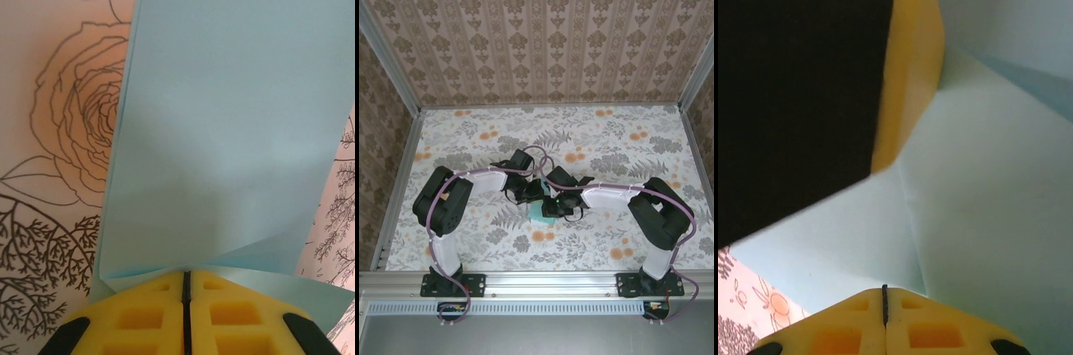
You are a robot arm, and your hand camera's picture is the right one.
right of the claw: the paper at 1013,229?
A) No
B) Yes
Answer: B
